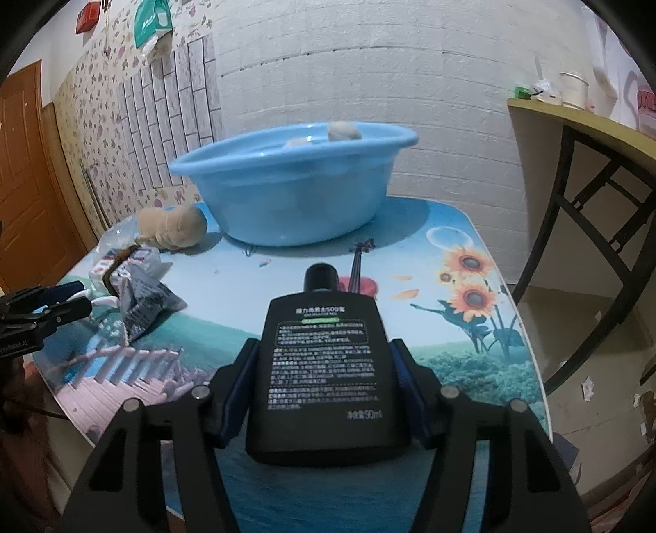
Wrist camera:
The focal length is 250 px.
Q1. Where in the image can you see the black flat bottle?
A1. <324, 369>

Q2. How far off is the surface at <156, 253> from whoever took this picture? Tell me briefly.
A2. Roughly 20.5 cm.

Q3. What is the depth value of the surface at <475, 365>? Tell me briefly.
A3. The camera is 11.7 cm from the surface at <475, 365>.

